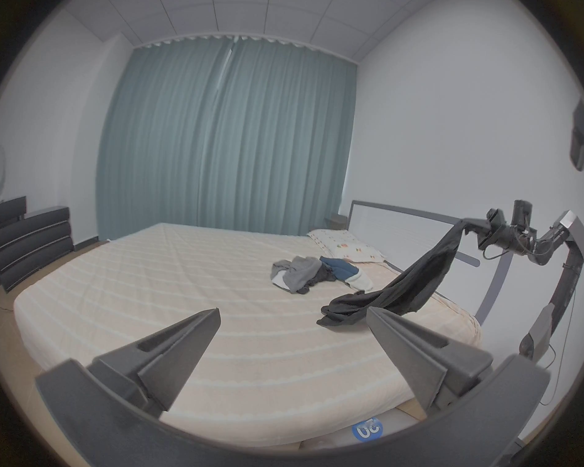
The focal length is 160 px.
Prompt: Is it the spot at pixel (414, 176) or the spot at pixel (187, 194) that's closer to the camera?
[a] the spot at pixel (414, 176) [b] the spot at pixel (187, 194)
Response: [a] the spot at pixel (414, 176)

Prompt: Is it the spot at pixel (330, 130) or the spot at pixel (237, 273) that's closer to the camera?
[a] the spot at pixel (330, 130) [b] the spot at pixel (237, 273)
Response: [b] the spot at pixel (237, 273)

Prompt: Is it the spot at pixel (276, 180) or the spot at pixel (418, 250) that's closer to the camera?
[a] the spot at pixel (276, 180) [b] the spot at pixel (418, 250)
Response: [b] the spot at pixel (418, 250)

